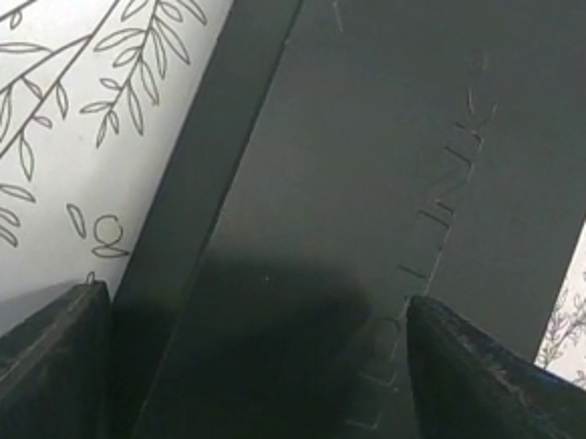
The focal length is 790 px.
How far off is the surface at x=429, y=315 from whoever took this picture?
=> Around 140 mm
Give me the direct distance from the surface at x=301, y=230 to the surface at x=178, y=375.
=> Around 34 mm
What depth would a depth sensor at the camera report for the surface at x=127, y=280?
=> Around 152 mm
the depth at the surface at x=135, y=373?
=> Around 138 mm
How far back from the lens is the surface at x=301, y=230?
=> Around 146 mm
Compute the norm of the vector from the surface at x=135, y=373 to the surface at x=121, y=371.
=> Around 5 mm
Depth reading at the surface at x=121, y=371?
=> Around 141 mm
Distance of the surface at x=178, y=375 from the lens?
=> Around 136 mm
